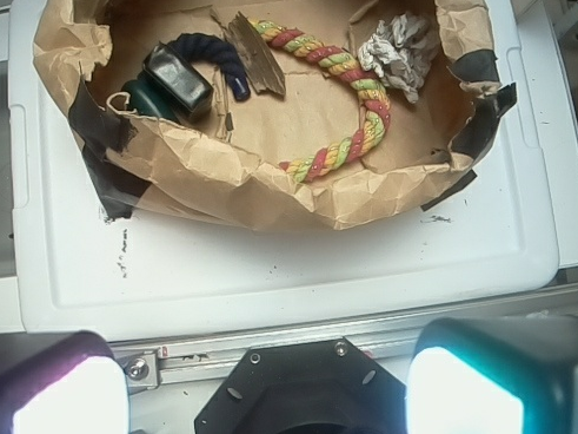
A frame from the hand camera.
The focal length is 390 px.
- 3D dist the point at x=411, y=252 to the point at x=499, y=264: 7 cm
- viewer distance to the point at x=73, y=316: 28 cm
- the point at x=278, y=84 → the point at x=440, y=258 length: 18 cm
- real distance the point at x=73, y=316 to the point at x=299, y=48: 27 cm
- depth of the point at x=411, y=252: 30 cm
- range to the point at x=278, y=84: 30 cm
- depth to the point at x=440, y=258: 30 cm
